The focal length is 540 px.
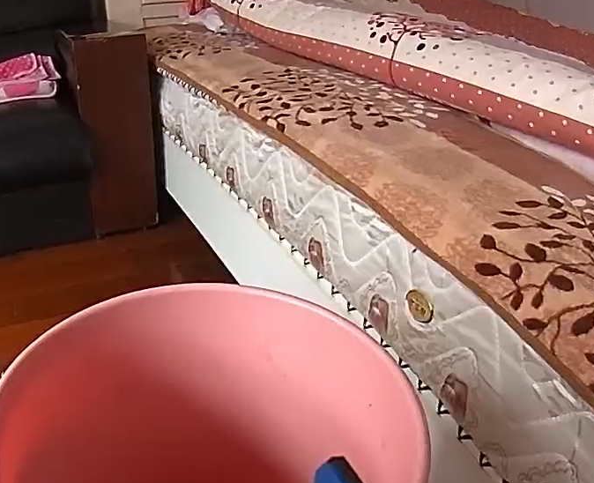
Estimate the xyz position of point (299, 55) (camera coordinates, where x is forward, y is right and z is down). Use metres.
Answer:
(1.175, 0.024, -0.416)

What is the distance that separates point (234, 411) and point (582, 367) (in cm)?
28.4

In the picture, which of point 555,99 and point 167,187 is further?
point 167,187

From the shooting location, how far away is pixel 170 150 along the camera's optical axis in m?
1.358

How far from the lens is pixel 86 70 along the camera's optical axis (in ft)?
3.896

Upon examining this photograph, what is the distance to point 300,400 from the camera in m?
0.355

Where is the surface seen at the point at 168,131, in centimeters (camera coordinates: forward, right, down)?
(132.1, -31.0, -27.9)

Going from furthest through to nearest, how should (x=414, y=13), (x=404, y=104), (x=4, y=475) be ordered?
(x=414, y=13) > (x=404, y=104) > (x=4, y=475)

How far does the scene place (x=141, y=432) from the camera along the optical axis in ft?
1.143

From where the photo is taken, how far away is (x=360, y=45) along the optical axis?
0.985m

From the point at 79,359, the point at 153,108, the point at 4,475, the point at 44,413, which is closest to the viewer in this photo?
the point at 4,475

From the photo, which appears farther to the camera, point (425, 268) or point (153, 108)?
point (153, 108)

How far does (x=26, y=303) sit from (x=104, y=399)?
955 mm

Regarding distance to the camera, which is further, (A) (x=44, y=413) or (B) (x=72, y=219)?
(B) (x=72, y=219)

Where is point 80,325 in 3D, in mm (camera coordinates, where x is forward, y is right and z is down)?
(302, -128, 50)

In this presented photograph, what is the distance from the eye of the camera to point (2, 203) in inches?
47.59

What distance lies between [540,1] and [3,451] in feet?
10.589

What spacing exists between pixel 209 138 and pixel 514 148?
2.020 ft

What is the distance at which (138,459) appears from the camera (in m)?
0.351

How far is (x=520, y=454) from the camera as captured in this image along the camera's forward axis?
0.467 meters

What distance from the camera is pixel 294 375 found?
0.352 m

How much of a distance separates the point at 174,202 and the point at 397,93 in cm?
79.5

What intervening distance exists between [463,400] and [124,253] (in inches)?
40.32
